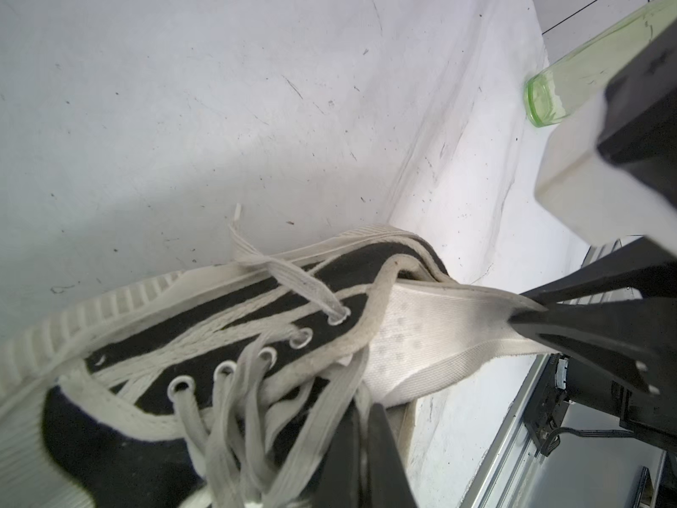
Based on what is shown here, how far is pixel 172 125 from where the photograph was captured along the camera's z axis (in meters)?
0.159

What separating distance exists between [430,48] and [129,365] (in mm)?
303

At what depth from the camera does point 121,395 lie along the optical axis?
0.304ft

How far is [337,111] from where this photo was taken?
20.9 centimetres

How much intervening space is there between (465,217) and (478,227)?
0.076 ft

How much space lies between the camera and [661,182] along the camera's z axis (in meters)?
0.058

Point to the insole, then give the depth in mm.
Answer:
(431, 335), 140 mm

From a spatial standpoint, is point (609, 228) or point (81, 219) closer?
point (609, 228)

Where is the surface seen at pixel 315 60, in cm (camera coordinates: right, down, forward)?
(-1.6, -12.6, 20.0)

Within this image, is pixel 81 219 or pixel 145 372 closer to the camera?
pixel 145 372

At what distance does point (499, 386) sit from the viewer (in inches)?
12.23

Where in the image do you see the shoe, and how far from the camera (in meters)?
[211, 316], 0.108 meters

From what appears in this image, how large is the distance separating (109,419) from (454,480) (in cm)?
30.5

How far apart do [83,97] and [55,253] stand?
6.9cm

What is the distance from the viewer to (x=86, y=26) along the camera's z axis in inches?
5.61

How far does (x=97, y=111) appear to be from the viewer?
144 mm

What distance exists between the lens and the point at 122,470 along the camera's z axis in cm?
9.6

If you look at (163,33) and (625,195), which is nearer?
(625,195)

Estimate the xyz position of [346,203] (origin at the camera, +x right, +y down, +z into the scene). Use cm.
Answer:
(0.7, -3.5, 21.2)

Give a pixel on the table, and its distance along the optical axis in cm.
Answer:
(160, 110), 15.6 cm
